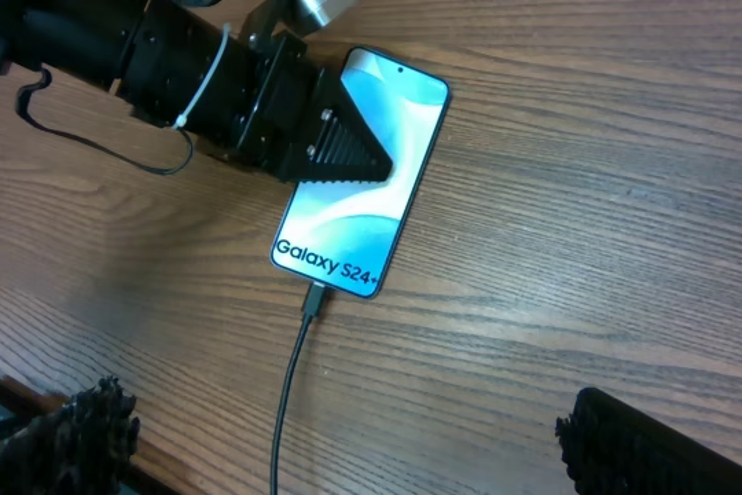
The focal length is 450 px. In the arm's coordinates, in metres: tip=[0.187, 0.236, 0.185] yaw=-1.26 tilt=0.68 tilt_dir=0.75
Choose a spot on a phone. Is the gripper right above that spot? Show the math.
Phone: pixel (344, 217)
Spot straight below the gripper: (461, 355)
Gap right in the picture ≈ -0.075 m
Gap up in the picture ≈ 0.090 m
Picture right, in the arm's axes = (cos(yaw), sin(yaw)) = (cos(-1.26), sin(-1.26)) = (0.306, -0.952)
Picture up, in the arm's axes = (-sin(yaw), cos(yaw)) = (0.952, 0.306)
Move = gap right × picture right + gap up × picture up = -0.075 × (0.306, -0.952) + 0.090 × (0.952, 0.306) = (0.063, 0.099) m
Target = tip + move = (0.187, 0.236) + (0.063, 0.099) = (0.250, 0.335) m
Length of the move = √(0.063² + 0.099²) = 0.117 m
Lined up (within 0.02 m)? 0.117 ≥ 0.02, so no
